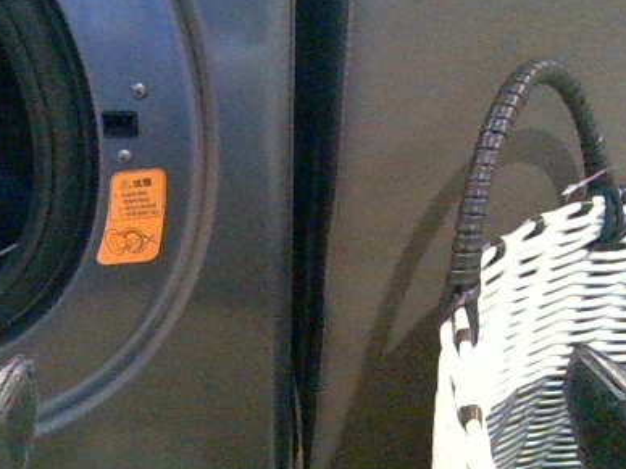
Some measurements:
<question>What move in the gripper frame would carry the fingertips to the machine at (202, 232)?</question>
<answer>Left 0.025 metres, down 0.112 metres, forward 0.226 metres</answer>
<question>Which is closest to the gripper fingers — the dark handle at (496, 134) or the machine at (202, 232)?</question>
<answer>The dark handle</answer>
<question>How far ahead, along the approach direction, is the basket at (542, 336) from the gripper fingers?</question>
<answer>Approximately 0.197 metres</answer>
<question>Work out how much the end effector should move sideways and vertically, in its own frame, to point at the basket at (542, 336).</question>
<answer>Right 0.162 metres, down 0.160 metres</answer>
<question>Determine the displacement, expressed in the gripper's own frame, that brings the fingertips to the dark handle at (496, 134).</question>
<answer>Right 0.091 metres, down 0.023 metres, forward 0.151 metres</answer>
